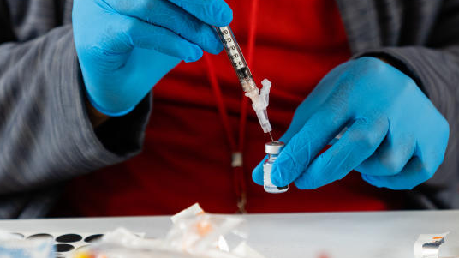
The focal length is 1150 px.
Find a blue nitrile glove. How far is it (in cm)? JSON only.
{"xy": [370, 133], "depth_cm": 76.4}
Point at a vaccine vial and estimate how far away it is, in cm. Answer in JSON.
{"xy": [268, 165], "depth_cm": 75.7}
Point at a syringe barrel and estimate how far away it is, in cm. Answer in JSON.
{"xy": [231, 46], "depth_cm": 75.4}
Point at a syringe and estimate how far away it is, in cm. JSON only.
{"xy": [240, 61], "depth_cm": 75.2}
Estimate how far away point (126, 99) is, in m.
0.82
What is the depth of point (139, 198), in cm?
91.6
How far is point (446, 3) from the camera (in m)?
0.98
